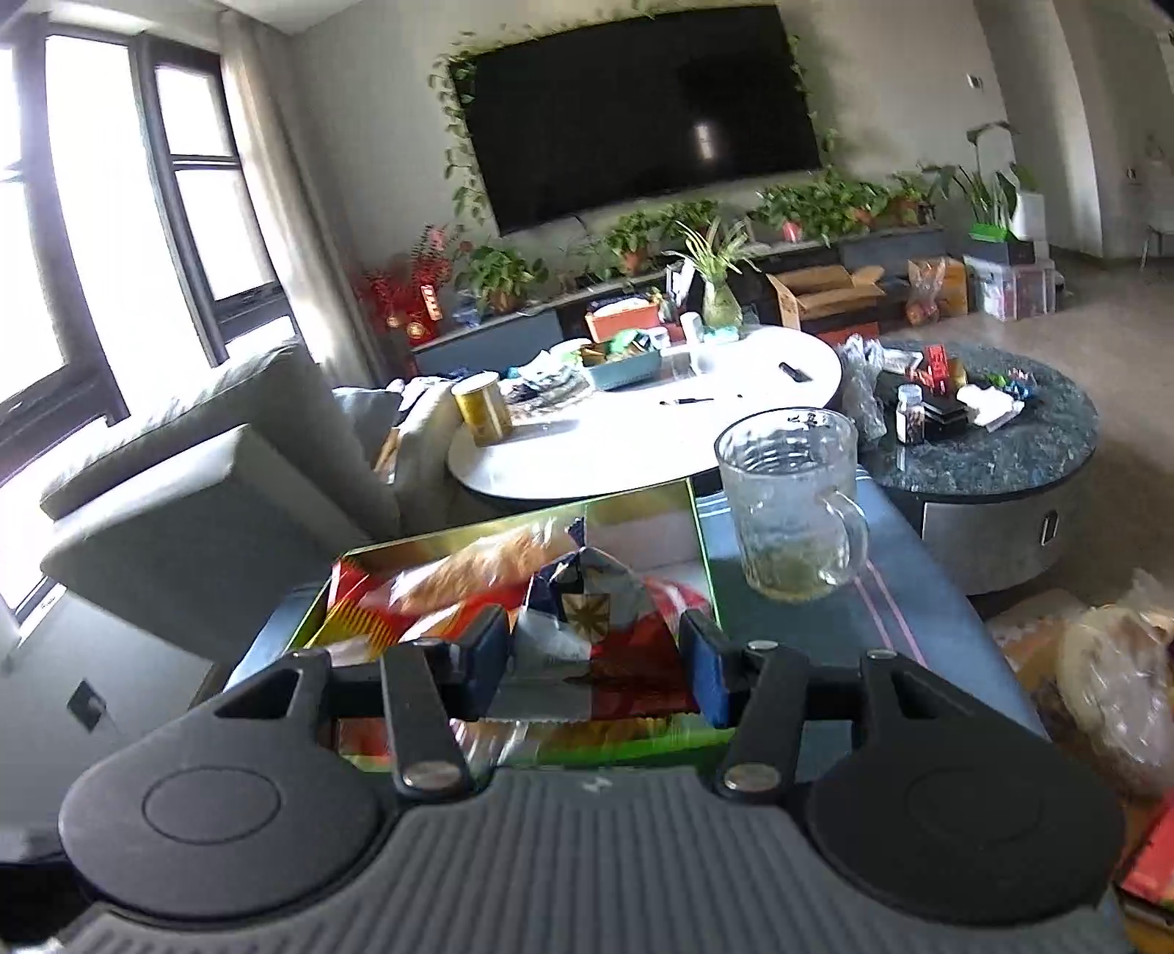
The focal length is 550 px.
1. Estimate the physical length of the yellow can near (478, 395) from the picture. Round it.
5 in.
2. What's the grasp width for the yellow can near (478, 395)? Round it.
3 in.
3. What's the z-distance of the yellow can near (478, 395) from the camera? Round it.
37 in.
